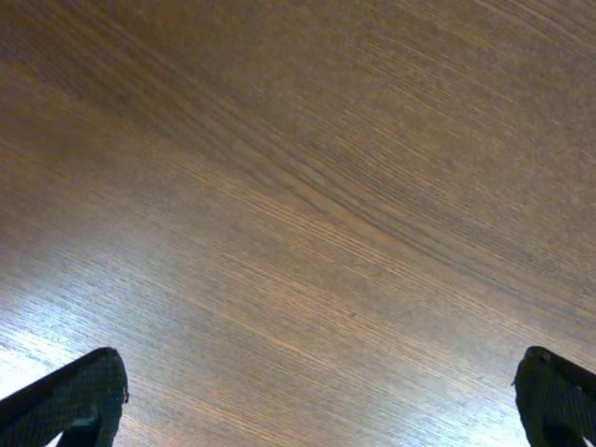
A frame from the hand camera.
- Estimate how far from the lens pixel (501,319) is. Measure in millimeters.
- Around 281 millimeters.
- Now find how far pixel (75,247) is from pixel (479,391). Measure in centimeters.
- Around 31.7 centimeters.
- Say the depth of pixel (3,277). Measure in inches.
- Around 12.3 inches.
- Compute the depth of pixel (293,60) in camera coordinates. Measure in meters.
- Around 0.269 meters.
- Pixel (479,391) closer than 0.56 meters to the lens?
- Yes.
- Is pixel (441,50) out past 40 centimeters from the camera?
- No.
